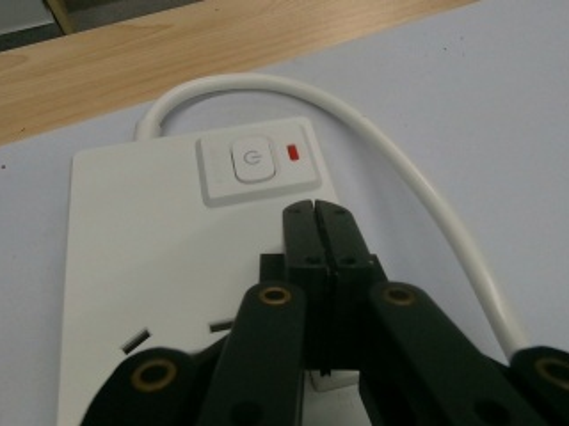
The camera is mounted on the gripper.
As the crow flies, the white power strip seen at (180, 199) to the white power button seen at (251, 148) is 30 mm.
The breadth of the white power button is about 13 mm.
